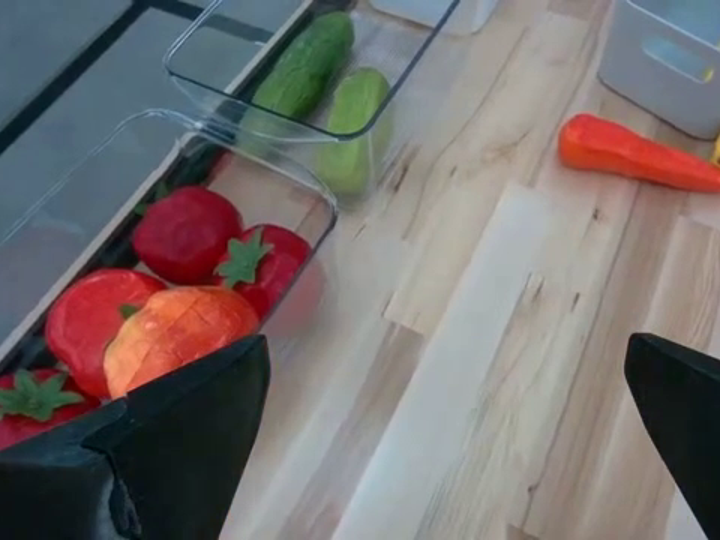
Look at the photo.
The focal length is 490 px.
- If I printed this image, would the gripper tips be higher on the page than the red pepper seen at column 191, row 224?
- Nope
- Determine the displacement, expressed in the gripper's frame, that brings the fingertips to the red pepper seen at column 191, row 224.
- 14.8 centimetres left, 2.1 centimetres down, 20.9 centimetres forward
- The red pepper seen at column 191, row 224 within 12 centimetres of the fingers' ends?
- Nope
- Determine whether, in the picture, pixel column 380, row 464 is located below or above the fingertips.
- Below
